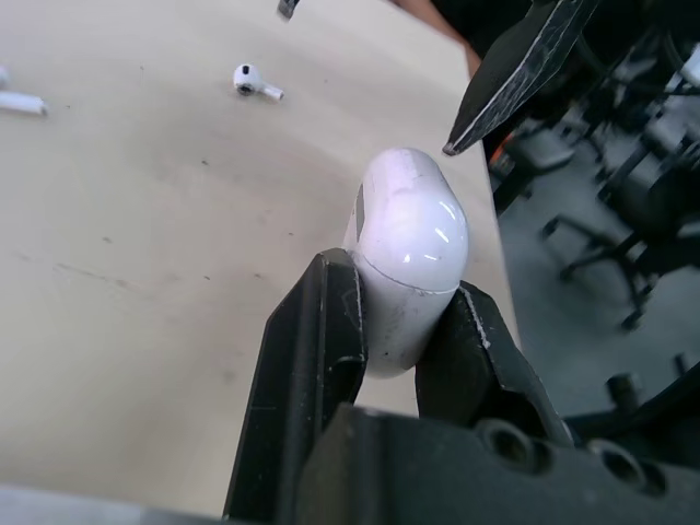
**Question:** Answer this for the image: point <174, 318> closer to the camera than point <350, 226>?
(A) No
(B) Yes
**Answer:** (A)

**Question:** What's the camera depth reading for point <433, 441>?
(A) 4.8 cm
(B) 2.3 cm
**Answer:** (A)

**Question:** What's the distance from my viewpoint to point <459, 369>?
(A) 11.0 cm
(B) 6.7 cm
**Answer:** (B)

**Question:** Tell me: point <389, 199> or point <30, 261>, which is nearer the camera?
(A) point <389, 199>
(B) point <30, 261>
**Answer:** (A)

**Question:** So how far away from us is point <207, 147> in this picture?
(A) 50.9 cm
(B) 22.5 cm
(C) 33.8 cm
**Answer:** (B)

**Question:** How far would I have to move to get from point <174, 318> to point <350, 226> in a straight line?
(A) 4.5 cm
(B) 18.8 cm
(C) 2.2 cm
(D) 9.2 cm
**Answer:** (D)

